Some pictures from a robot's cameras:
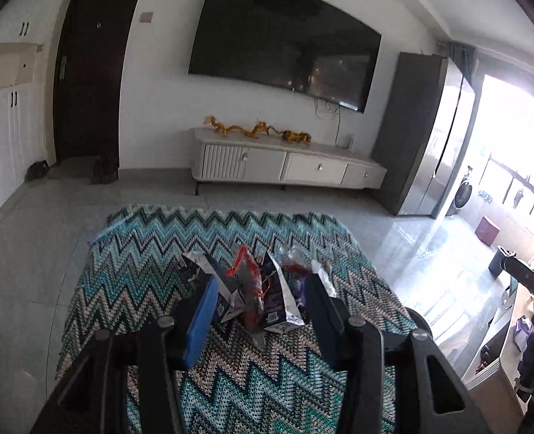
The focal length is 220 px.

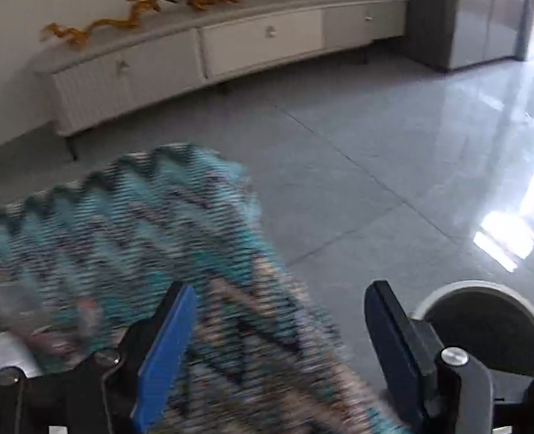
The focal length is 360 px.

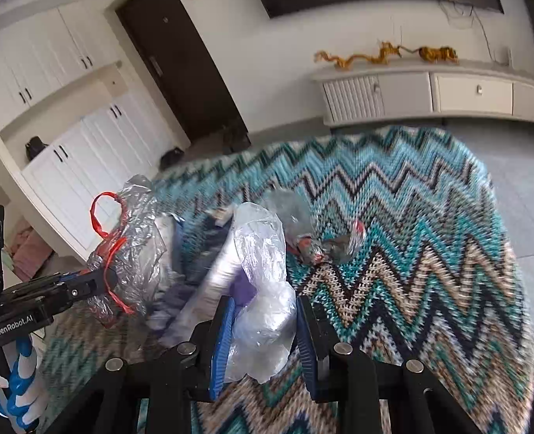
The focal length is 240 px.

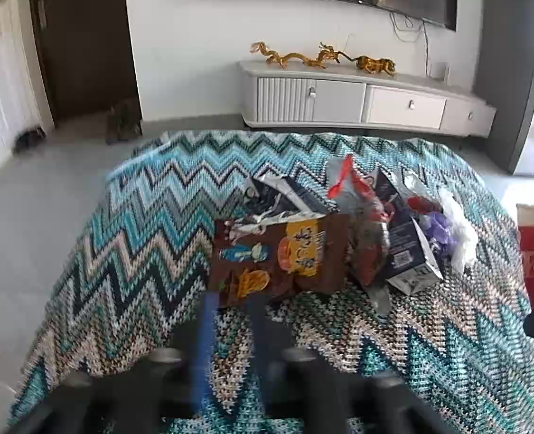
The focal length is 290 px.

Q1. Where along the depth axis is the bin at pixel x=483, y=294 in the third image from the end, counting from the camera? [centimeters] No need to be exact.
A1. Maybe 47 centimetres.

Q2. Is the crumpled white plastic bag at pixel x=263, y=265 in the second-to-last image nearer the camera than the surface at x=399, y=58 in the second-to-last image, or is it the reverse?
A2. The crumpled white plastic bag at pixel x=263, y=265 in the second-to-last image, it seems.

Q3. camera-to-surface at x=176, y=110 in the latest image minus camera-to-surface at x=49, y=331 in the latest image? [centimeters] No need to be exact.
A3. Around 140 centimetres deeper.

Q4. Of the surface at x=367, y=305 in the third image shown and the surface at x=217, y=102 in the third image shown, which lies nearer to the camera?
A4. The surface at x=367, y=305 in the third image shown is nearer.

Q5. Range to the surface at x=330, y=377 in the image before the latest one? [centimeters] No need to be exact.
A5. Close to 6 centimetres.

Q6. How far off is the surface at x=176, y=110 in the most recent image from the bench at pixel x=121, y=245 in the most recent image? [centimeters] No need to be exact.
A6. Best guess: 152 centimetres.

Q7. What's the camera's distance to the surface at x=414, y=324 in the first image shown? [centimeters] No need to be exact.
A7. 34 centimetres from the camera.

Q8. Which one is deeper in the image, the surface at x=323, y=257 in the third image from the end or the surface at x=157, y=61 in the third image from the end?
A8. the surface at x=157, y=61 in the third image from the end

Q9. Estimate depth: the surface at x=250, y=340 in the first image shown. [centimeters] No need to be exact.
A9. The surface at x=250, y=340 in the first image shown sits about 28 centimetres away.

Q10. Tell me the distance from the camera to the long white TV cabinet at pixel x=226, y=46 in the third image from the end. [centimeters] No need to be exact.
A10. Estimated at 133 centimetres.

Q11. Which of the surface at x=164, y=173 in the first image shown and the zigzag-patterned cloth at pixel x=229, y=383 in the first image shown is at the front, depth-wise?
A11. The zigzag-patterned cloth at pixel x=229, y=383 in the first image shown, it seems.

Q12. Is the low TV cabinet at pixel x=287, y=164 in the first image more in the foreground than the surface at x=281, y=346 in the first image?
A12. No

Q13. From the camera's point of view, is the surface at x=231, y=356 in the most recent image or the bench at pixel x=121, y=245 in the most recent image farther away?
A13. Looks like the bench at pixel x=121, y=245 in the most recent image.

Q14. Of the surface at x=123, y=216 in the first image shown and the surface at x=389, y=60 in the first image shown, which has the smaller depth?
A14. The surface at x=123, y=216 in the first image shown is nearer the lens.

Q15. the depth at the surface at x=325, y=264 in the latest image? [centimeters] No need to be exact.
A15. That's 23 centimetres.

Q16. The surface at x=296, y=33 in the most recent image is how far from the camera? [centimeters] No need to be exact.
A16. 137 centimetres or so.

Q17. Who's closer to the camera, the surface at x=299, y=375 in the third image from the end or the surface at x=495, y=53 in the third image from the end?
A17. It looks like the surface at x=299, y=375 in the third image from the end is nearer.

